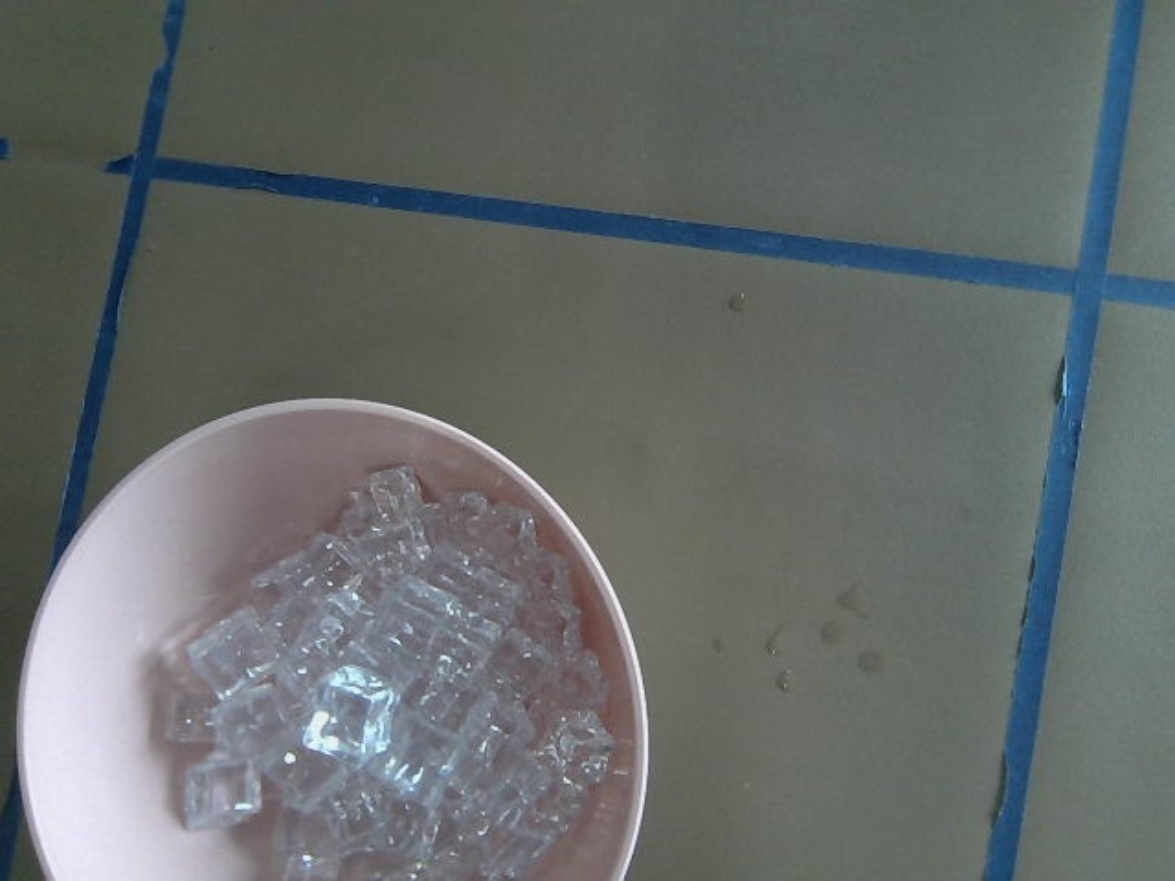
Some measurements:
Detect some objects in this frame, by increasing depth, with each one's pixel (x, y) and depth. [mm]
- clear plastic cube: [349, 720]; 291 mm
- clear plastic cube: [417, 757]; 296 mm
- clear plastic cube: [579, 747]; 296 mm
- clear plastic cube: [399, 628]; 298 mm
- pink bowl: [158, 560]; 302 mm
- clear plastic cube: [579, 681]; 306 mm
- clear plastic cube: [520, 665]; 308 mm
- clear plastic cube: [303, 777]; 310 mm
- clear plastic cube: [235, 650]; 312 mm
- clear plastic cube: [250, 722]; 313 mm
- clear plastic cube: [219, 791]; 315 mm
- clear plastic cube: [302, 839]; 316 mm
- clear plastic cube: [190, 713]; 317 mm
- clear plastic cube: [393, 494]; 317 mm
- clear plastic cube: [287, 621]; 318 mm

